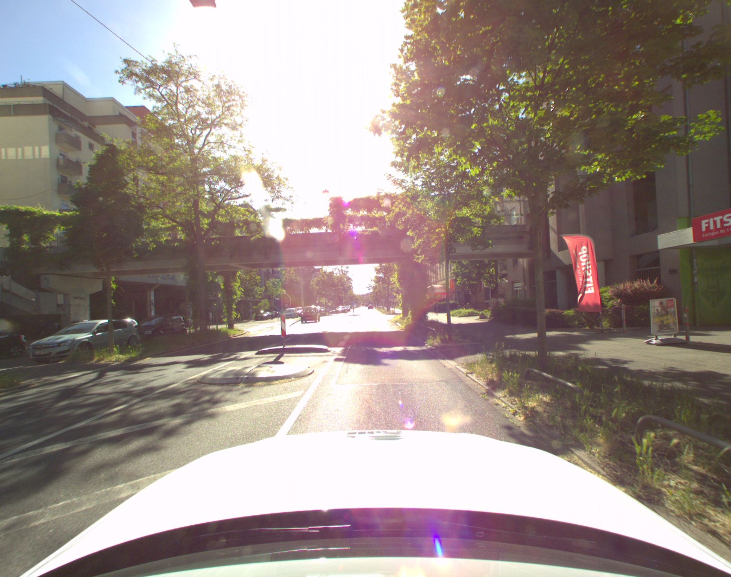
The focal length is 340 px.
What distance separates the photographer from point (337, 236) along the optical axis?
71.6ft

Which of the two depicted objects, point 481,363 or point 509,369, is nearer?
point 509,369

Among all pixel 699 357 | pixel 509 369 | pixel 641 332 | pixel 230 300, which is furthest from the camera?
pixel 230 300

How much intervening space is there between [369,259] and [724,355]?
21.1m

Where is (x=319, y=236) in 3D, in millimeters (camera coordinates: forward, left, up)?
(22394, 2951, 3302)

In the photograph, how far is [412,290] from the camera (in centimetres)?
2148

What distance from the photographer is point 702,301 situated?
460 inches

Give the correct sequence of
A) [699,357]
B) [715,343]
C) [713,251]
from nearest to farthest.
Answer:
[699,357] → [715,343] → [713,251]

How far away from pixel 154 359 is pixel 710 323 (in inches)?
766

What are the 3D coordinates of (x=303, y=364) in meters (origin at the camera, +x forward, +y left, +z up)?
(8.83, 1.61, -1.96)

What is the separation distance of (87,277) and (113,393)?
995 inches

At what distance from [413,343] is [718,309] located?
1061cm

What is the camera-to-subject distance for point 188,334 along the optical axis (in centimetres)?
1818

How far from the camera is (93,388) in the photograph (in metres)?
7.37

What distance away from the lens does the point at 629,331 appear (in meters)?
11.1

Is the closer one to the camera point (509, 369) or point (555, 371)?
point (555, 371)

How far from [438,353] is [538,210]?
524 centimetres

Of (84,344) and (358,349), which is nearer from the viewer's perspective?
(358,349)

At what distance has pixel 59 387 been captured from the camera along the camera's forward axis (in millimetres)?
7851

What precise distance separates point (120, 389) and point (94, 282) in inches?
1000

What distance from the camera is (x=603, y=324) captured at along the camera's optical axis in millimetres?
12325

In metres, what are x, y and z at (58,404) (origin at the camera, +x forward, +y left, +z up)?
(6.11, 5.50, -2.05)

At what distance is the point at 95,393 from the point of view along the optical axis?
6.82 meters
